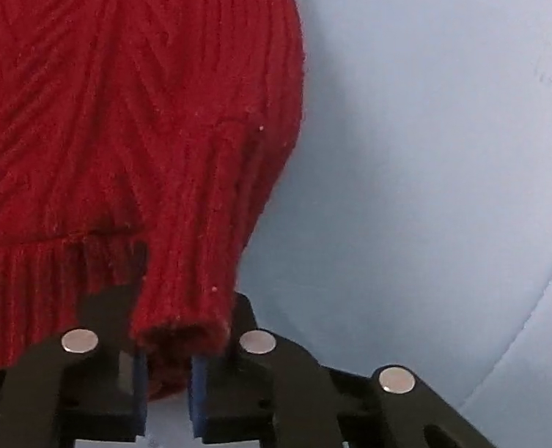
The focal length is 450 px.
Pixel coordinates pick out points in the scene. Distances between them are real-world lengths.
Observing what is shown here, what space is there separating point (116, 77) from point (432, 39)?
0.531ft

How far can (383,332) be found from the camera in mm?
151

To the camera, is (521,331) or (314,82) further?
(314,82)

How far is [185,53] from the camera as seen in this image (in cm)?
17.1

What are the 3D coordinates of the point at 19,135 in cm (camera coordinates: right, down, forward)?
(-9.3, -3.1, 14.3)

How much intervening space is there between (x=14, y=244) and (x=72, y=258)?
0.020 meters

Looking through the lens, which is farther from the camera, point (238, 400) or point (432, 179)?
point (432, 179)

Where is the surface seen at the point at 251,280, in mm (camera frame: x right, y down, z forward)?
(-8, 19, 152)

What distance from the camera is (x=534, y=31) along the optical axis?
235 millimetres

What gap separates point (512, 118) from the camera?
200mm

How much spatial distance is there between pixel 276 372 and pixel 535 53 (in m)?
0.247

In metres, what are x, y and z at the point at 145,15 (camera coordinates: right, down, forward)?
(-0.056, -0.093, 0.180)

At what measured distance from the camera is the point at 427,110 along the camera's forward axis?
19.4 centimetres

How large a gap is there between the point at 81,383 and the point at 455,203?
15.3 centimetres

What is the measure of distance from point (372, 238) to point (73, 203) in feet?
0.343

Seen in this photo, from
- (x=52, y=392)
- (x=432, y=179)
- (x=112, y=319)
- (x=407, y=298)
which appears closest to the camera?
(x=52, y=392)

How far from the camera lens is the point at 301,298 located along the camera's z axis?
0.499ft

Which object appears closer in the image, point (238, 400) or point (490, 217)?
point (238, 400)

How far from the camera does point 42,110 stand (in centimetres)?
15.0

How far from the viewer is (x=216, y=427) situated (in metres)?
0.074

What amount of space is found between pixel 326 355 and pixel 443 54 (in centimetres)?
15.9

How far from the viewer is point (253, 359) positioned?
0.270 feet

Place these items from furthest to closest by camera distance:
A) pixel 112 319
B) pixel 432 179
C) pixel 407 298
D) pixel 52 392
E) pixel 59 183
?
pixel 432 179, pixel 407 298, pixel 59 183, pixel 112 319, pixel 52 392
